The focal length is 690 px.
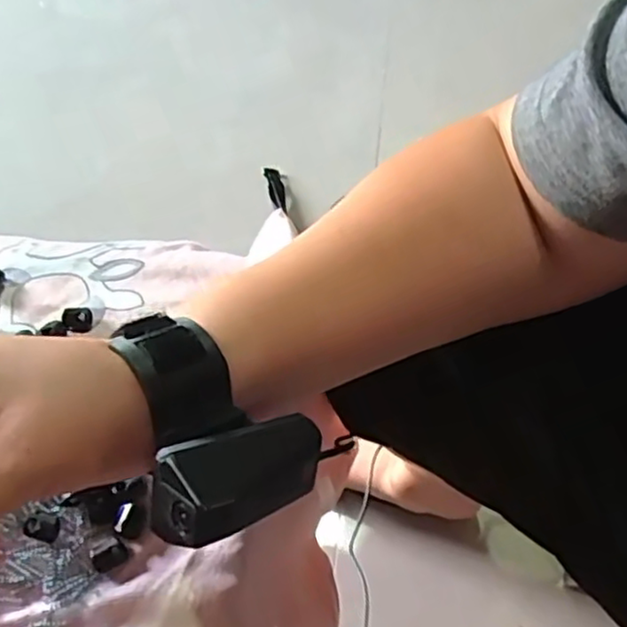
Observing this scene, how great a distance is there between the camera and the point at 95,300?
381 millimetres

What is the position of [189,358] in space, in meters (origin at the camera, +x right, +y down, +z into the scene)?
(-0.046, 0.017, 0.254)

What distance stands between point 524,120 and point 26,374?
23.5 centimetres

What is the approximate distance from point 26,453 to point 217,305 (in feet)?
0.30

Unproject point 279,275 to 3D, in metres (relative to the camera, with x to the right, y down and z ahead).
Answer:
(-0.014, -0.015, 0.285)

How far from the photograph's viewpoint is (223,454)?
0.793 ft

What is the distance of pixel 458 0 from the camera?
1514 millimetres

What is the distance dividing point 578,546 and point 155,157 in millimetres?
1218

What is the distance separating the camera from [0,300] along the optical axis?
15.10 inches

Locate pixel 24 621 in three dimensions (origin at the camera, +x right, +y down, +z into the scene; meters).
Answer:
(-0.126, 0.135, 0.289)

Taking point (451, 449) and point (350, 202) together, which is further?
point (451, 449)

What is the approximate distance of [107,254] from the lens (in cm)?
39.6

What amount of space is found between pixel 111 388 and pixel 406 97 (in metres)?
1.38

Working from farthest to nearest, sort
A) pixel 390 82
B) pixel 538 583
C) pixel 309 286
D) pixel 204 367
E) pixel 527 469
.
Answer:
pixel 390 82 → pixel 538 583 → pixel 527 469 → pixel 309 286 → pixel 204 367

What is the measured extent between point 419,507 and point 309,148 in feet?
3.03

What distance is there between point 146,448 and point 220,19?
1299mm

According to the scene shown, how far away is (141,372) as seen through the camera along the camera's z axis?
25.2 centimetres

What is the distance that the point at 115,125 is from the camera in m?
1.41

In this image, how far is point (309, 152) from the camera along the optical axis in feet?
4.84

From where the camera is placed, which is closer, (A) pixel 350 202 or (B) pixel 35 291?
(A) pixel 350 202

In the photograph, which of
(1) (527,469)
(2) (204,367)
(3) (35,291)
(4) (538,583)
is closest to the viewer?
(2) (204,367)

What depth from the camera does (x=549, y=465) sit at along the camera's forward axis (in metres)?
0.45
